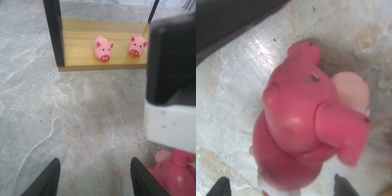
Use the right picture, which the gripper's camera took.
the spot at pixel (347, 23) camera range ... 84 mm
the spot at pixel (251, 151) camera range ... 127 mm
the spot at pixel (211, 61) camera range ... 103 mm
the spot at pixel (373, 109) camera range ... 101 mm
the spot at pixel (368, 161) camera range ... 116 mm
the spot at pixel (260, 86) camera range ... 105 mm
